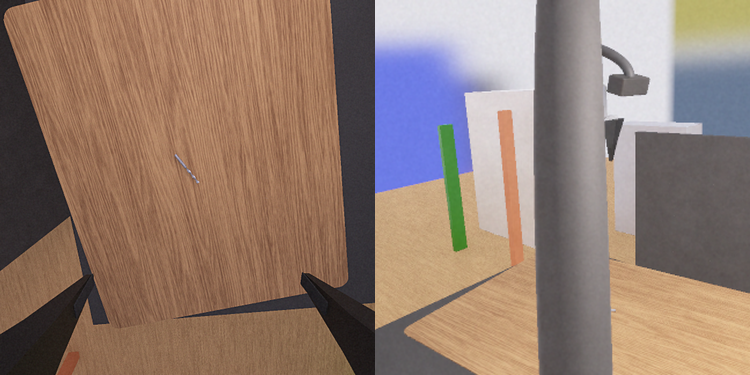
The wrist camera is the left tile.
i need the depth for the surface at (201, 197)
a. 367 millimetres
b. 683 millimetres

a

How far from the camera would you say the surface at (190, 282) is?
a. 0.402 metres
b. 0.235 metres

a

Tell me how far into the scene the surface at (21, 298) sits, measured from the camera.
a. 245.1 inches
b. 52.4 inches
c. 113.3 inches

b

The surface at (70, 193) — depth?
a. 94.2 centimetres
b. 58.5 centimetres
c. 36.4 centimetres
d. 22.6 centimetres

c

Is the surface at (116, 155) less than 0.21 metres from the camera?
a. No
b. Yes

a

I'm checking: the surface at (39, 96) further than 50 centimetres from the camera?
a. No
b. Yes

a

